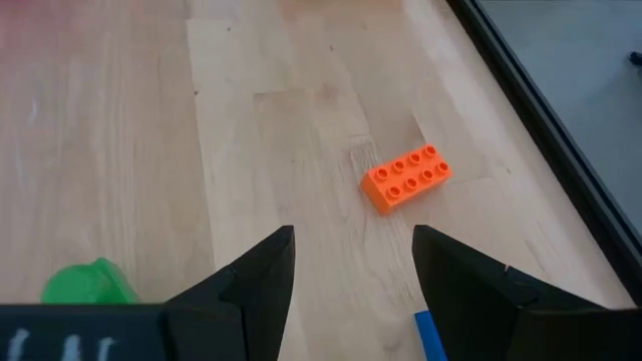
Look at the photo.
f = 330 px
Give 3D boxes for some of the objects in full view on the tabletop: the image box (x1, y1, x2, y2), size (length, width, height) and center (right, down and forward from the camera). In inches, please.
orange toy brick: [361, 144, 452, 215]; [2.6, 1.2, 0.8]; [2.5, 0.0, 9.7] in

